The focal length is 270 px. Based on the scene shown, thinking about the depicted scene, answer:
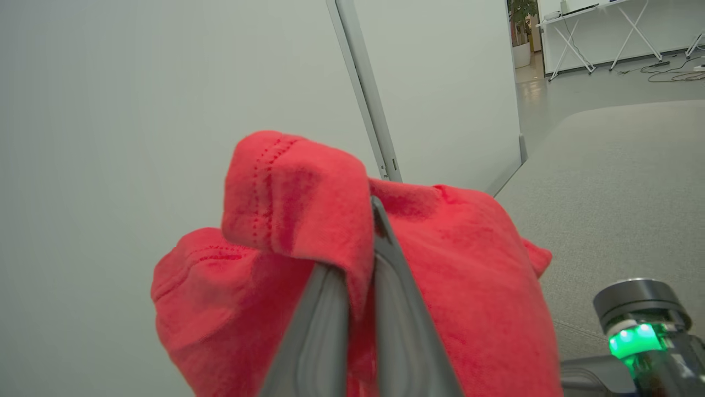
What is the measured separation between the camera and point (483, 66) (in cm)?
107.7

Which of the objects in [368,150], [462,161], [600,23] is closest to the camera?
[368,150]

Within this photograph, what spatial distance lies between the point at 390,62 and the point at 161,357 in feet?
2.770

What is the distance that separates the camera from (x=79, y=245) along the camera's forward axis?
14.47 inches

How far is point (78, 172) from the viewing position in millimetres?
359

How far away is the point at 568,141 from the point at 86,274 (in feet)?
3.948

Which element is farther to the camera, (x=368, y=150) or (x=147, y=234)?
(x=368, y=150)

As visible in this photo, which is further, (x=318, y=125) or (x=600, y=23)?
(x=600, y=23)

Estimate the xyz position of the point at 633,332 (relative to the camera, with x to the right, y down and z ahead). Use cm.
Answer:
(15.3, 7.9, 13.7)

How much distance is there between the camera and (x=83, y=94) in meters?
0.353

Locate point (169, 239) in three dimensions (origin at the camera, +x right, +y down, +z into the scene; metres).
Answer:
(-0.311, 0.085, 0.445)

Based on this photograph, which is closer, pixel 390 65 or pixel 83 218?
pixel 83 218

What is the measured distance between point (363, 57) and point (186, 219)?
56.0 centimetres

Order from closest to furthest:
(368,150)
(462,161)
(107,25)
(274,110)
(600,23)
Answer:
(107,25)
(274,110)
(368,150)
(462,161)
(600,23)

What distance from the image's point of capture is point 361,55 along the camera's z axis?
690mm

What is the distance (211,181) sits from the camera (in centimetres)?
48.2

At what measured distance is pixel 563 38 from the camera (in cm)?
325.8

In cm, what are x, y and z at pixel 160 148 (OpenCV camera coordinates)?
(-31.3, -6.5, 42.4)

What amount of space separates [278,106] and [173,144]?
21.1 cm

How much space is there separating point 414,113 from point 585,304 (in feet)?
2.075

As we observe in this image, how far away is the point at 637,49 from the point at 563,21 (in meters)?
0.866

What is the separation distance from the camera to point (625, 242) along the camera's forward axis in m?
0.425

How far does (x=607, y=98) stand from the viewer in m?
2.363
